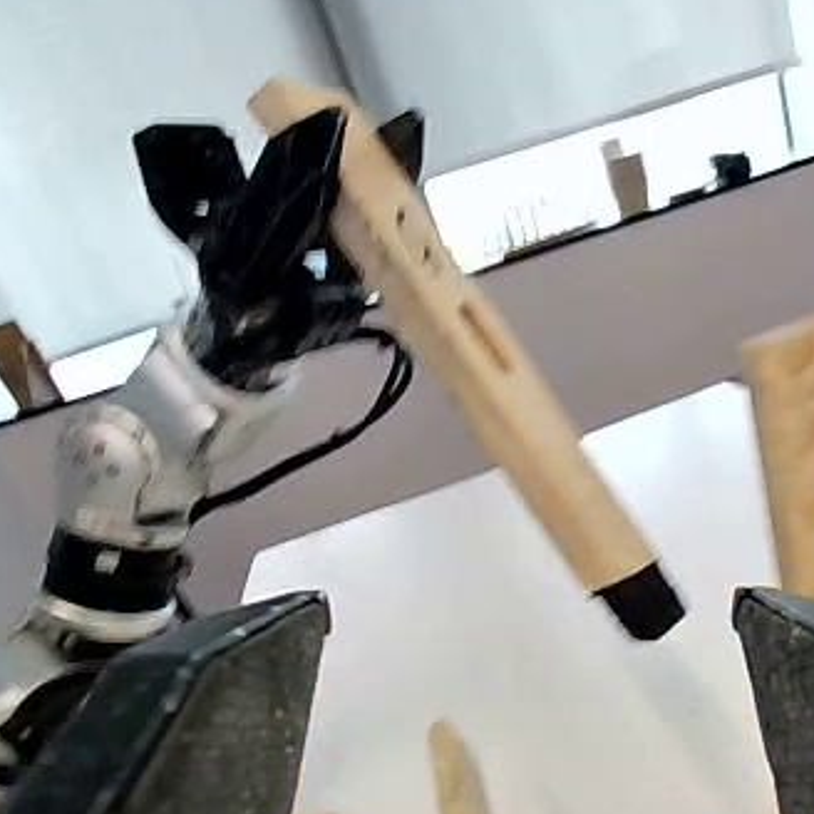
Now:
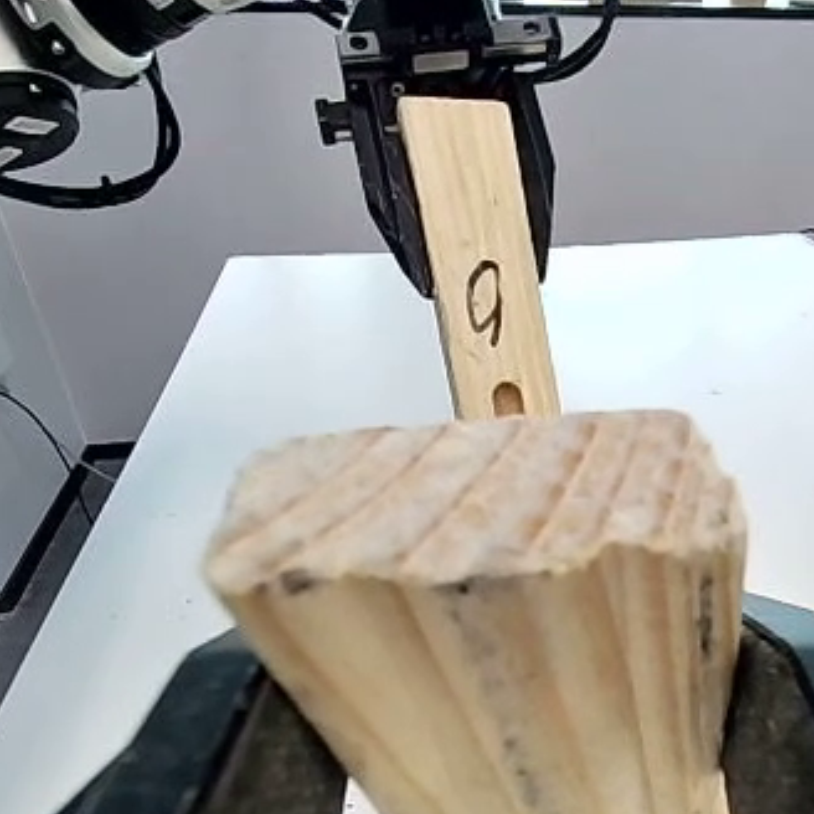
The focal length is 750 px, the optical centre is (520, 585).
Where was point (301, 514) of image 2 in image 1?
moved
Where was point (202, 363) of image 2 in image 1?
hidden
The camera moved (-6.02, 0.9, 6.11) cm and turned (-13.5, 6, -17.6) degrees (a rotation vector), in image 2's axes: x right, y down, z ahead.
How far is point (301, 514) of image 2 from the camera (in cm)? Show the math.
In image 1: it moved, so can't triangulate
Estimated depth: about 6.8 cm
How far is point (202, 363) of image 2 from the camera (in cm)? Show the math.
In image 1: hidden, so can't triangulate
Estimated depth: about 64.8 cm
